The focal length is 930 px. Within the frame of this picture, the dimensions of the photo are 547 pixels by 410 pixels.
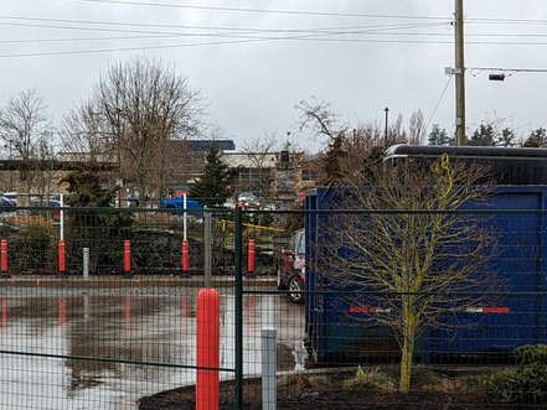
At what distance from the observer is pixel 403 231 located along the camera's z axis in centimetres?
964

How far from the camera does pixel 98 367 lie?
40.0 ft

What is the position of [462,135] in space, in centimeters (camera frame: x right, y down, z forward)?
(512, -187, 2584)

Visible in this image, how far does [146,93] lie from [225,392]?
34.0 m

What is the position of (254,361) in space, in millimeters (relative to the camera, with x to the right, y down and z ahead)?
(-254, 2099, 12364)

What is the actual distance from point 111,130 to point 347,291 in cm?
3531

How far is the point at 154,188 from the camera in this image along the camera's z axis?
3860 centimetres

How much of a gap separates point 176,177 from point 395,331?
34223 mm

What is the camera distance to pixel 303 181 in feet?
199

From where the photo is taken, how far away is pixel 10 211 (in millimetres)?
9230

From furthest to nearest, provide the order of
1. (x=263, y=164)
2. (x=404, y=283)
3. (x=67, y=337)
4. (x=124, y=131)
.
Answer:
1. (x=263, y=164)
2. (x=124, y=131)
3. (x=67, y=337)
4. (x=404, y=283)

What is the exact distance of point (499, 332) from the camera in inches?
475

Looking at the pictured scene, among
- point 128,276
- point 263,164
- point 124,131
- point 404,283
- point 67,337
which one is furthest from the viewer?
point 263,164

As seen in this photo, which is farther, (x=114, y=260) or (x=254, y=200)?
(x=254, y=200)

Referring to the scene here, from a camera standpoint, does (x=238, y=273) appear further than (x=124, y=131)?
No

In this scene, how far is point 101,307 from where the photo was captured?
701 inches

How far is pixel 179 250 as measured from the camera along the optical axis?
619 inches

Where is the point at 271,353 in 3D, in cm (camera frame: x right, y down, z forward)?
(-3, 135, 838)

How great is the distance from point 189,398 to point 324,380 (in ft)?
5.18

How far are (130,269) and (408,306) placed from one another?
4.46 meters

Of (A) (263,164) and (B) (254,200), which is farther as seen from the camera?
(A) (263,164)

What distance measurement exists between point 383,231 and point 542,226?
11.2 feet

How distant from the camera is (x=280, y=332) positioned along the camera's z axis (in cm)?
1502
